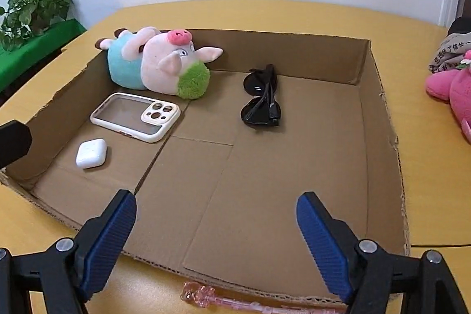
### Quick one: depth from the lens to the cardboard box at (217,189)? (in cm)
26.7

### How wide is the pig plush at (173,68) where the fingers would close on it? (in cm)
10.7

